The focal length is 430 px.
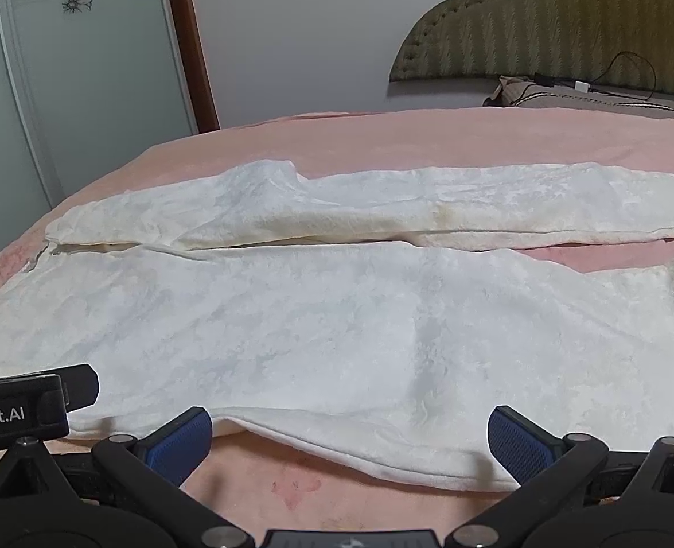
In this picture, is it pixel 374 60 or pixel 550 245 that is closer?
pixel 550 245

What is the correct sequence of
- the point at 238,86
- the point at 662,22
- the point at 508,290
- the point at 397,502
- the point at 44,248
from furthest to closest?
the point at 238,86 > the point at 662,22 > the point at 44,248 > the point at 508,290 > the point at 397,502

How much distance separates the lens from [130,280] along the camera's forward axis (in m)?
0.348

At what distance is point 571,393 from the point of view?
0.195 metres

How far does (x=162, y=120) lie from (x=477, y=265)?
5.132ft

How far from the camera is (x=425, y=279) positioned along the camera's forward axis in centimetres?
27.5

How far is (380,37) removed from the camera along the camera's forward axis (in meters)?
1.454

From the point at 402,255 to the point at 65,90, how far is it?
126.3 cm

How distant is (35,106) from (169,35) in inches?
29.48

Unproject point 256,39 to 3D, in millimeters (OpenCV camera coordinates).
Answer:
(-339, -962, 1561)

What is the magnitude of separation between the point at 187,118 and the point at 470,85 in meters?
1.131

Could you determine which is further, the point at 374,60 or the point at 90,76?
the point at 374,60

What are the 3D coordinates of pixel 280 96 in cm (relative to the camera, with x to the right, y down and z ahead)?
(-23.8, -73.8, 167.8)

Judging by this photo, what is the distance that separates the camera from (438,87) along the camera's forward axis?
58.77 inches

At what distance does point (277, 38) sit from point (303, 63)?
157 mm

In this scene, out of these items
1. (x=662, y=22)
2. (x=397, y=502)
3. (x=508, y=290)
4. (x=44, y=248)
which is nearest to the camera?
(x=397, y=502)

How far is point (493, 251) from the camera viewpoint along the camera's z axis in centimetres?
29.5

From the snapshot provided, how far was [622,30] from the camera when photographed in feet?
3.625

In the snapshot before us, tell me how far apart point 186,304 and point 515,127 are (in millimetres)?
547

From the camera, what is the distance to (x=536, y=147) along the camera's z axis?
20.25 inches

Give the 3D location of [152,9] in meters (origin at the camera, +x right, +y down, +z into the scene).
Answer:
(-0.729, -1.051, 1.349)

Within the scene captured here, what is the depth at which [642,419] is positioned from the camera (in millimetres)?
170
